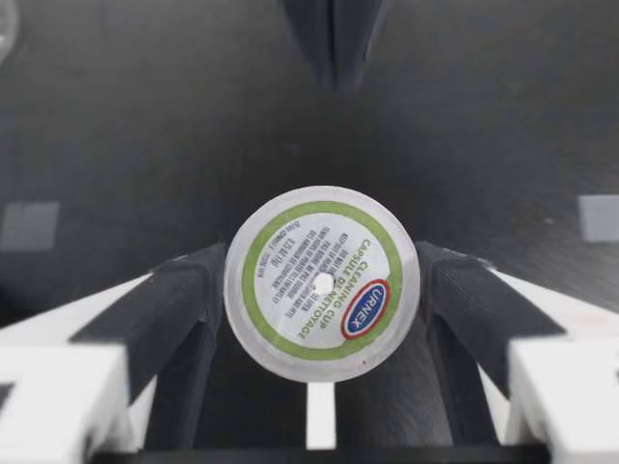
1. Under 20in from the camera, pixel (292, 56)? Yes or no?
Yes.
2. Report the point-to-point distance between pixel (132, 188) and pixel (389, 142). [inches] Reply in plain English.
Straight line: 3.9in.
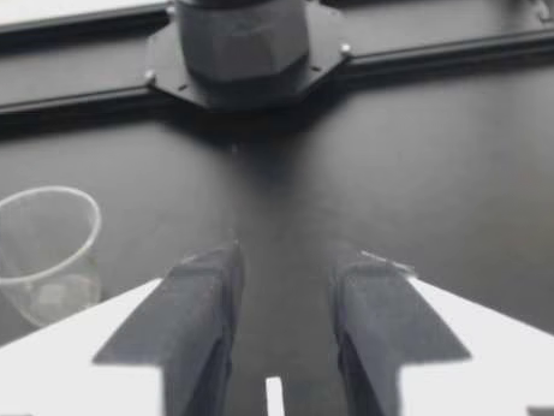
3. Under 38in from the camera, the cup near (36, 253)? Yes or no?
Yes.
4. Report the point-to-point distance between pixel (501, 158) and the cup near (36, 253). [inches] Reply in plain English.
Straight line: 14.8in.
